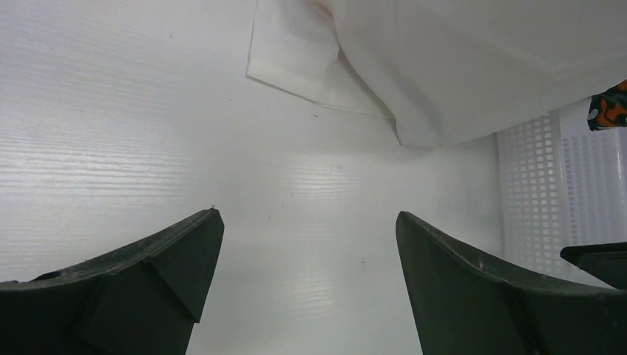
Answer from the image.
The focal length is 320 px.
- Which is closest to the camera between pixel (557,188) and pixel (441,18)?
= pixel (441,18)
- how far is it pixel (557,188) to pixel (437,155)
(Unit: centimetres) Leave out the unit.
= 18.1
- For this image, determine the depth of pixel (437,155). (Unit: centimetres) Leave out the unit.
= 45.1
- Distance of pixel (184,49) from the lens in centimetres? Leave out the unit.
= 27.1
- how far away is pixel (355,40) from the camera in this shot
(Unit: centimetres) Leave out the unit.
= 31.0
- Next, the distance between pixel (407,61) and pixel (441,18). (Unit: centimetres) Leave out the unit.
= 6.9
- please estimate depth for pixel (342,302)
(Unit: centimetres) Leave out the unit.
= 33.7
